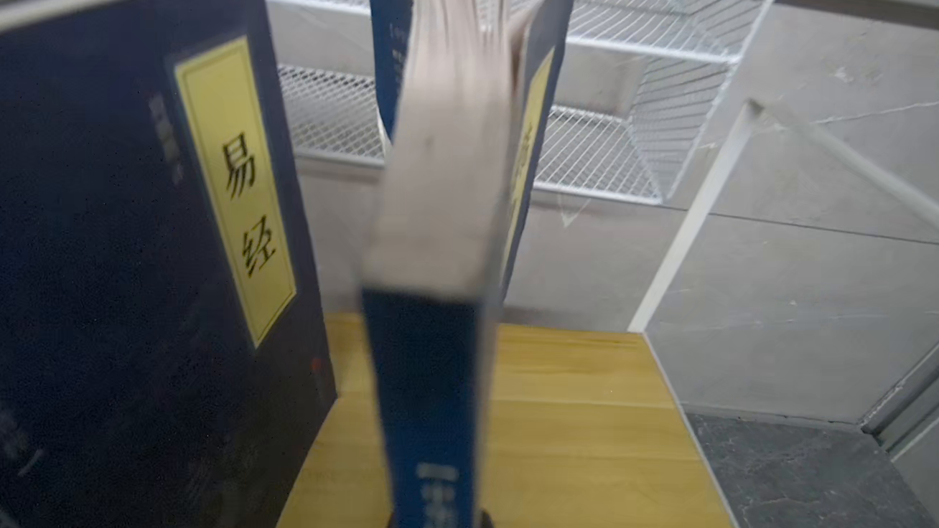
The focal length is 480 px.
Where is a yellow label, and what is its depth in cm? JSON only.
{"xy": [215, 77], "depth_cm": 12.9}
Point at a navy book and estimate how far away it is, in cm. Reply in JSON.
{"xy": [62, 391], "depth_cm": 9.5}
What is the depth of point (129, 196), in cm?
10.6
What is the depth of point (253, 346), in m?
0.166
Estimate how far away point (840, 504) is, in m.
0.494
